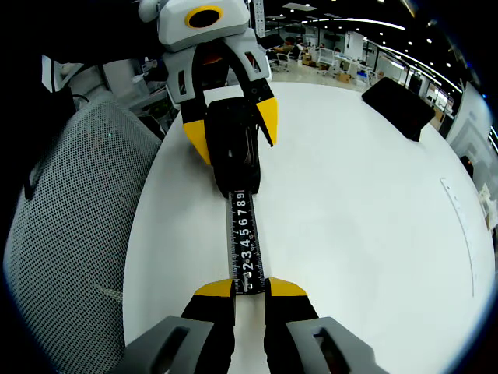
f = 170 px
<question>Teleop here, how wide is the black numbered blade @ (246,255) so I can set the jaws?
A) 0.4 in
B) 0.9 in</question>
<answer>B) 0.9 in</answer>
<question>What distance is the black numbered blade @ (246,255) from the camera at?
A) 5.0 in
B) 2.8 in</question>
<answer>A) 5.0 in</answer>
